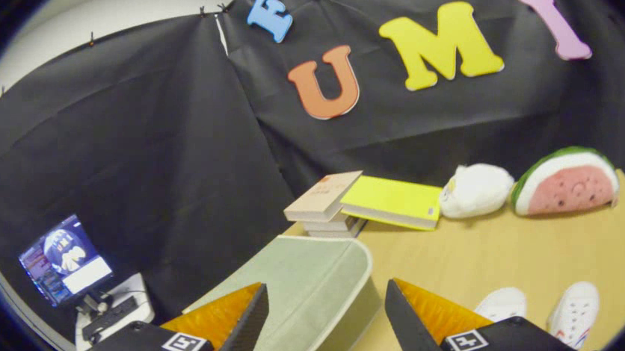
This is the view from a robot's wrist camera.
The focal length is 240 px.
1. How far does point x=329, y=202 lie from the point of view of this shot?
~62.6 centimetres
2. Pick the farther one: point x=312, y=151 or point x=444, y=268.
point x=312, y=151
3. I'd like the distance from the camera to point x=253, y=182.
~113.4 centimetres
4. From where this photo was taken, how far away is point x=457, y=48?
~53.4 centimetres
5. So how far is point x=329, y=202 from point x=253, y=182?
~60.7 centimetres
